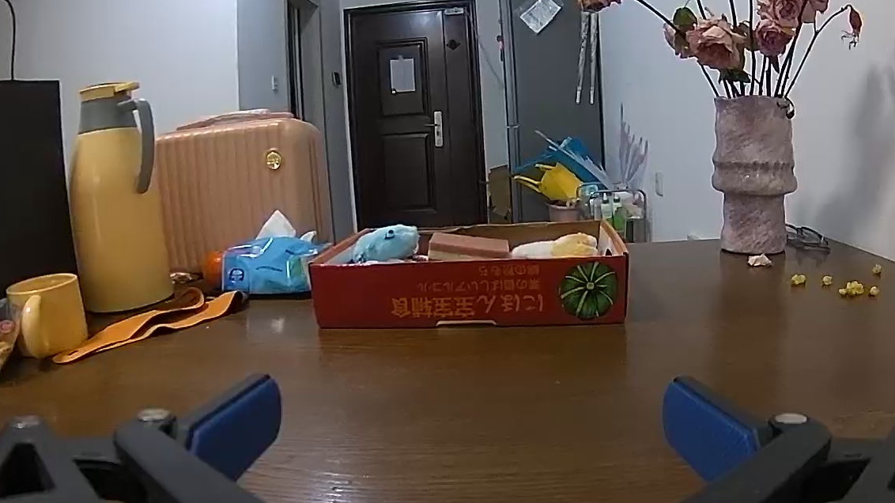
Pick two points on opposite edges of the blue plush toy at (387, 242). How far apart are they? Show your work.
Real size ≈ 8.0 cm
Endpoints: (354, 246), (418, 240)
Size in the image = sqrt((418 - 354)^2 + (246 - 240)^2) = 64 px
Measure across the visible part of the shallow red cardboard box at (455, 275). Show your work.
Real size ≈ 32.6 cm
Endpoints: (310, 278), (627, 272)
Size in the image = sqrt((627 - 310)^2 + (278 - 272)^2) = 317 px
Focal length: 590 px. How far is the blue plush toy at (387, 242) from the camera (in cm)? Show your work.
Distance = focal length * real size / size in the image = 590 * 8.0 / 64 = 73.8 cm
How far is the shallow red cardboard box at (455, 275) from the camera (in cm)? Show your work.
Distance = focal length * real size / size in the image = 590 * 32.6 / 317 = 60.7 cm
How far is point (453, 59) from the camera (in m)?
5.043
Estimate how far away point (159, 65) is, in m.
2.891
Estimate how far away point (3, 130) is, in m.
0.538
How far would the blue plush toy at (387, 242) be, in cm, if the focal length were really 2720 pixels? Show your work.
Distance = focal length * real size / size in the image = 2720 * 8.0 / 64 = 340.0 cm
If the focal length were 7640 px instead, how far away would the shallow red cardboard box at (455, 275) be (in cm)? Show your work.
Distance = focal length * real size / size in the image = 7640 * 32.6 / 317 = 785.7 cm
